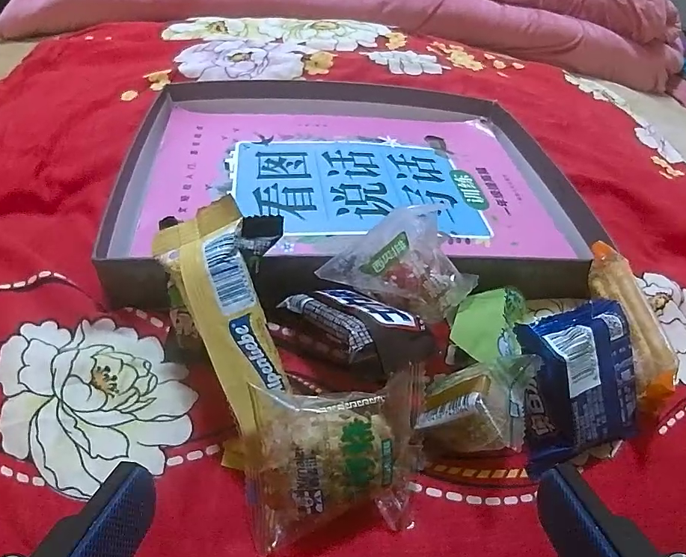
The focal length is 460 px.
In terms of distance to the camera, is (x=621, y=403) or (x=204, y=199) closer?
(x=621, y=403)

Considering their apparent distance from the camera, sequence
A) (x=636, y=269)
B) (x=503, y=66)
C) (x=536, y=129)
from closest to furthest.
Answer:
(x=636, y=269), (x=536, y=129), (x=503, y=66)

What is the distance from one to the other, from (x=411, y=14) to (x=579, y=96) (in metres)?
0.31

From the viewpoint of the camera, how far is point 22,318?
0.19 m

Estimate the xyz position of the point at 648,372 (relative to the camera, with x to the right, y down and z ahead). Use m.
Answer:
(0.146, 0.041, 0.183)

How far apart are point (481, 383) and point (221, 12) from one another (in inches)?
26.68

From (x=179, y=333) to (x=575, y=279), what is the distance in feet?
0.73

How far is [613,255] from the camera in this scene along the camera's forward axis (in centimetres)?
23.4

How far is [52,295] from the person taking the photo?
0.660 ft

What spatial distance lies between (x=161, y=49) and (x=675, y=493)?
0.63 meters

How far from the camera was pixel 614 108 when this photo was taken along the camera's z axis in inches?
21.18

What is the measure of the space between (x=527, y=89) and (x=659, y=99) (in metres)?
0.71

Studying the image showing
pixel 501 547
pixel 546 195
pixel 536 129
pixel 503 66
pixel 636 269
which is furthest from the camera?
pixel 503 66

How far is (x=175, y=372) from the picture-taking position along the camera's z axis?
0.635 ft

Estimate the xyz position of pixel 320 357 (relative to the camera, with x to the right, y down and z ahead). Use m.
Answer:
(-0.009, 0.031, 0.178)

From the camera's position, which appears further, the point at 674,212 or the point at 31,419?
the point at 674,212

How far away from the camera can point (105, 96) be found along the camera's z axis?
38.2cm

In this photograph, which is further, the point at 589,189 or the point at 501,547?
the point at 589,189

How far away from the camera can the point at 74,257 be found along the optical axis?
23.6cm

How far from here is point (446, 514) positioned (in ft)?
0.53

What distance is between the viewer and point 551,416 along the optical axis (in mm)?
178

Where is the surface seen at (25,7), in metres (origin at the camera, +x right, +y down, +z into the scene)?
(-0.585, -0.529, 0.597)

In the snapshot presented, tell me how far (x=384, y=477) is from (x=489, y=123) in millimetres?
359
